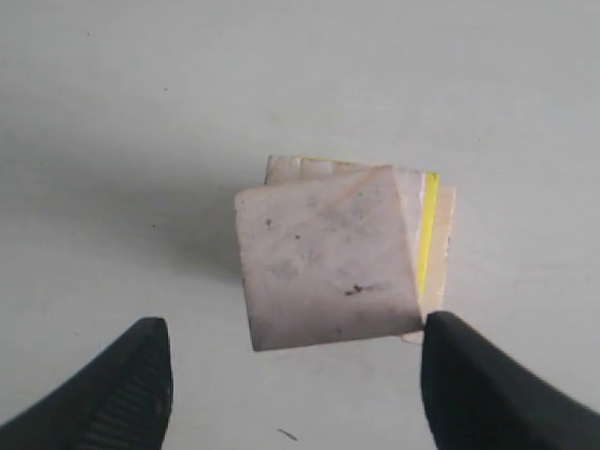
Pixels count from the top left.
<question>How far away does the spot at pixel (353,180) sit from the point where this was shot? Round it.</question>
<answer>5 inches</answer>
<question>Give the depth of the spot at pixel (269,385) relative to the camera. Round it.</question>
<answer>14 inches</answer>
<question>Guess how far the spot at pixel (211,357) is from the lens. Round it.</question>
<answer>14 inches</answer>
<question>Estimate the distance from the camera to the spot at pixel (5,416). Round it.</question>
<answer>15 inches</answer>
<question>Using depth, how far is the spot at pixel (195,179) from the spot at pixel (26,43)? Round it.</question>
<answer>7 inches</answer>
